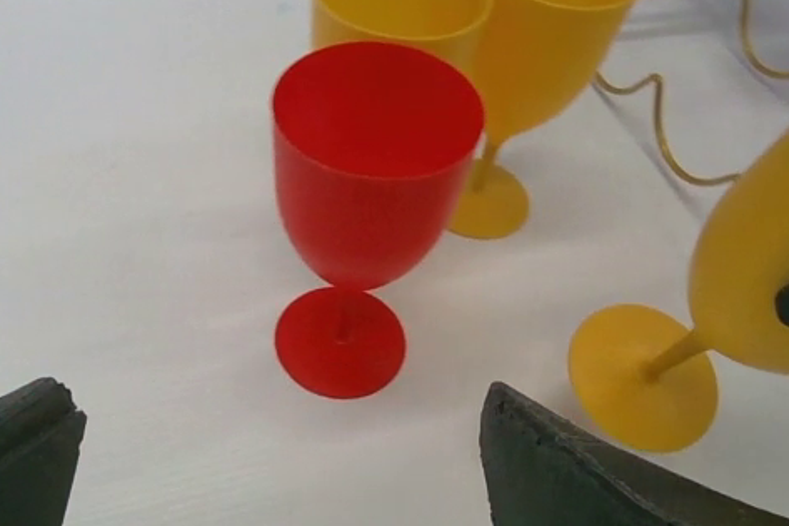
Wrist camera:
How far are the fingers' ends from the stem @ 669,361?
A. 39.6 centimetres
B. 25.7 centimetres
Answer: B
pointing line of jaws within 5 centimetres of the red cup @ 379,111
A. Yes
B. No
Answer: B
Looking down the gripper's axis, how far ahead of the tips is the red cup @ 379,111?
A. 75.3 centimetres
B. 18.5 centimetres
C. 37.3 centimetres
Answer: B
